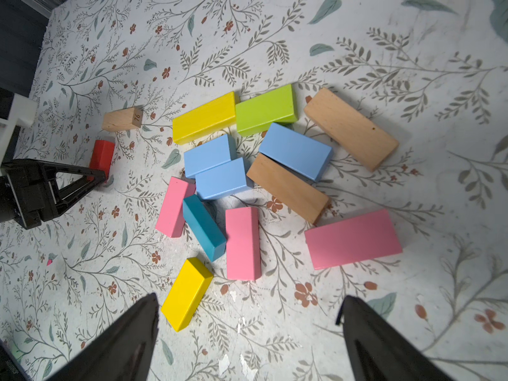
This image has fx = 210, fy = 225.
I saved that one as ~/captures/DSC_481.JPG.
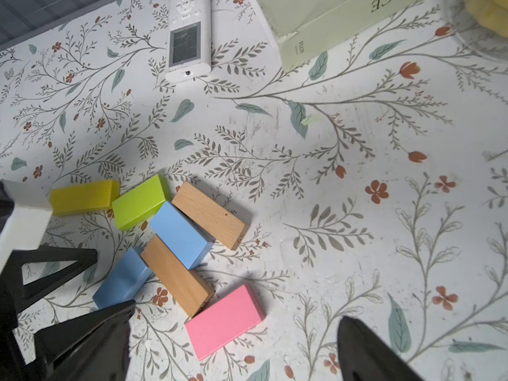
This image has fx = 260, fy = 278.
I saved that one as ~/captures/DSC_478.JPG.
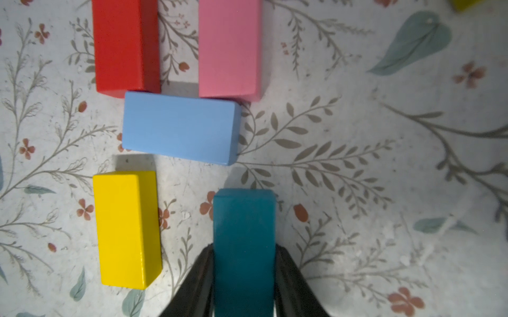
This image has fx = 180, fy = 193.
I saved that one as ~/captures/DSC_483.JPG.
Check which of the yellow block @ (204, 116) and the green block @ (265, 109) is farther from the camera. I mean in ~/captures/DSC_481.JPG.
Probably the yellow block.
